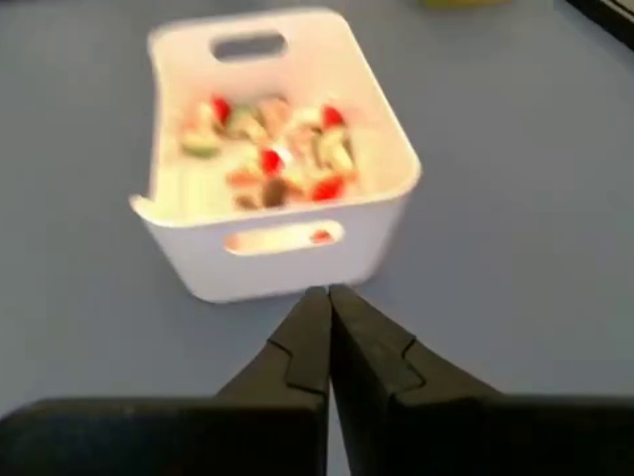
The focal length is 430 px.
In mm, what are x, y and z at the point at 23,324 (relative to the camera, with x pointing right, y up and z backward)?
(-175, -52, -239)

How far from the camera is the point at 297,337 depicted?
76 mm

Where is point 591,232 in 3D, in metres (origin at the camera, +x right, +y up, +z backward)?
(0.180, 0.004, -0.298)

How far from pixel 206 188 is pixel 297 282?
108 millimetres

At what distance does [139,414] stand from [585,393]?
25.6 centimetres

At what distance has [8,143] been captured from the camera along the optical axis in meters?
0.340

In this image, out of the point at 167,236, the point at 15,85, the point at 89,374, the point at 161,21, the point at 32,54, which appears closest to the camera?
the point at 167,236

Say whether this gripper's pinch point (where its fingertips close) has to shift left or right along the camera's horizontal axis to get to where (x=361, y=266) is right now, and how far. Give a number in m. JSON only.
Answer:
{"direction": "right", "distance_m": 0.024}

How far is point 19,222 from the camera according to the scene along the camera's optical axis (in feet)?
0.938

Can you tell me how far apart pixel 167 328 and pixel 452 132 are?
26.8 cm

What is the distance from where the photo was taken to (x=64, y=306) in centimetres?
24.7

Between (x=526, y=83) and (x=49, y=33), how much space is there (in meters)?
0.511

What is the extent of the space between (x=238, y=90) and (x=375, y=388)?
322 mm

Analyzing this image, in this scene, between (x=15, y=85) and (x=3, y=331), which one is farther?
(x=15, y=85)

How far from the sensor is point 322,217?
197 millimetres

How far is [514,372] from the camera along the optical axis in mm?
235

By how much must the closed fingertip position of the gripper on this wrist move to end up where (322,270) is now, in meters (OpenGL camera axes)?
(0.002, 0.000, -0.132)

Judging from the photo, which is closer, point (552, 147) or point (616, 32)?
point (552, 147)

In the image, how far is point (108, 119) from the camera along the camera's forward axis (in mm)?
361

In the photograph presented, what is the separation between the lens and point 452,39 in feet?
1.510

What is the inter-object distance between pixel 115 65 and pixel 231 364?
34.8cm

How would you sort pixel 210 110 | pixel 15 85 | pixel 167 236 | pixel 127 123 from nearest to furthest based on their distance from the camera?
pixel 167 236
pixel 210 110
pixel 127 123
pixel 15 85

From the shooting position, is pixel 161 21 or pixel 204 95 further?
pixel 161 21

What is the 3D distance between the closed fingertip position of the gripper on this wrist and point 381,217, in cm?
10.5

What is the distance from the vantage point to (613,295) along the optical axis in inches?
10.54

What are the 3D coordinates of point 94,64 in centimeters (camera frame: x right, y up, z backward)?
(-23.0, 17.9, -41.9)

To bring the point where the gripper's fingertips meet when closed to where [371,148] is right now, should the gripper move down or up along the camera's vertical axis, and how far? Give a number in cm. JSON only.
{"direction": "up", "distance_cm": 7.4}
